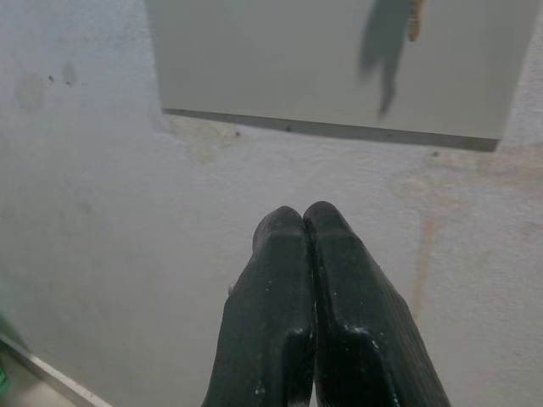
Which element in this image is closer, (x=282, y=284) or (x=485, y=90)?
(x=282, y=284)

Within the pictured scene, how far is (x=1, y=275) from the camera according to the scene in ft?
2.679

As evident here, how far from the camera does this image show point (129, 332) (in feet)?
1.933

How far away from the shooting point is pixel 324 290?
6.5 cm

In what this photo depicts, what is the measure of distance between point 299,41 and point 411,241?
0.173 m

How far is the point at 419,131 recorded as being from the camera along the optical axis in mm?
234

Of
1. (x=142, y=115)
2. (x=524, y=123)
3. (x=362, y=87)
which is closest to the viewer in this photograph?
(x=524, y=123)

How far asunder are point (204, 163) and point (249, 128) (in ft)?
0.231

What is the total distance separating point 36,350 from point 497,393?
1.044 m

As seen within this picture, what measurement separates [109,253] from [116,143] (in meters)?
0.192

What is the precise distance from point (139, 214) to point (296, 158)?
0.246m

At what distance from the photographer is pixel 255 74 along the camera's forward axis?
0.906 ft

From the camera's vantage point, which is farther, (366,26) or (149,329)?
(149,329)

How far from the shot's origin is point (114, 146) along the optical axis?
0.407 metres

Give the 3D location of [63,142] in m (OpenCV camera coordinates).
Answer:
(-0.279, -0.077, 0.458)

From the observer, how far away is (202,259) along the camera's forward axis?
409 mm

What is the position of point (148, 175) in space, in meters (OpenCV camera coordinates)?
(-0.143, -0.027, 0.398)

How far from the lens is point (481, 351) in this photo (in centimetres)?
27.6

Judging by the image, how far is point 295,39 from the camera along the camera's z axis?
0.249 m

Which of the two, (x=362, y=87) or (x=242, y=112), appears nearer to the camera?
(x=362, y=87)

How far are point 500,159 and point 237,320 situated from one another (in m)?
0.222

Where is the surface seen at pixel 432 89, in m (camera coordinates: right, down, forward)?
(0.102, -0.070, 0.218)

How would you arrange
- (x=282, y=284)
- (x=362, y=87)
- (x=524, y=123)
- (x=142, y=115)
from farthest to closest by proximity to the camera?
(x=142, y=115) > (x=362, y=87) > (x=524, y=123) > (x=282, y=284)
